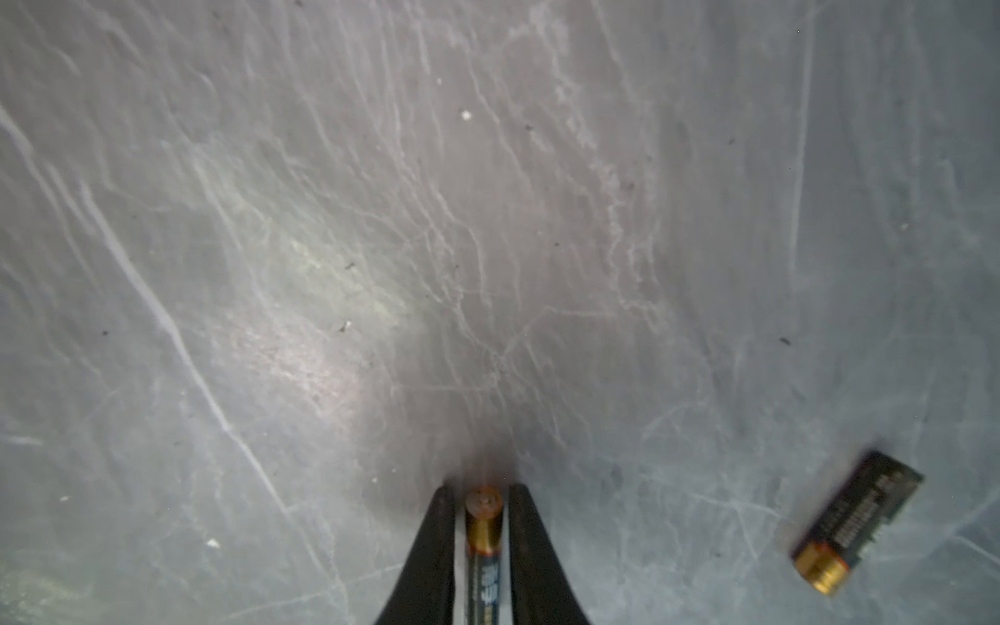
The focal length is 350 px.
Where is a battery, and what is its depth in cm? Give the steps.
Pixel: (883, 483)
Opposite edges: (807, 581), (898, 461)
Size in pixels = √((898 - 807)² + (581 - 461)²) = 151 px
True size ≈ 4.3 cm
Distance from the camera = focal length × true size / size in pixels = 350 × 4.3 / 151 = 10.0 cm
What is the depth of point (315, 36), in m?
0.070
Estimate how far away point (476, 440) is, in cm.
9.4
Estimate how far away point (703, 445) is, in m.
0.101
